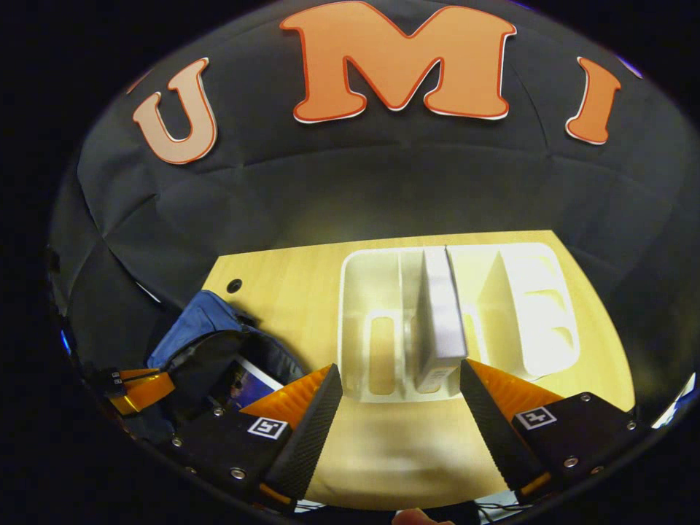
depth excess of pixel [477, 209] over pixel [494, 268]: 164 mm
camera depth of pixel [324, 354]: 434 mm
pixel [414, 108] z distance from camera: 294 mm
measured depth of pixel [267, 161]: 414 mm
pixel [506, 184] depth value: 411 mm
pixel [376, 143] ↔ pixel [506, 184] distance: 306 mm
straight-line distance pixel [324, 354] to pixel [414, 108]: 533 mm
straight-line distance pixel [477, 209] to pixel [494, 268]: 241 mm
